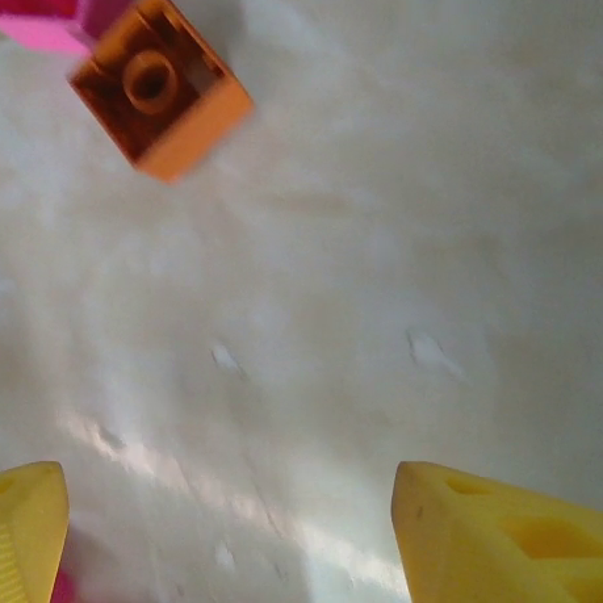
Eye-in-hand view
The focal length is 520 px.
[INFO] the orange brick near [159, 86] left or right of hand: left
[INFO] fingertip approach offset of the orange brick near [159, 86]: 68 millimeters
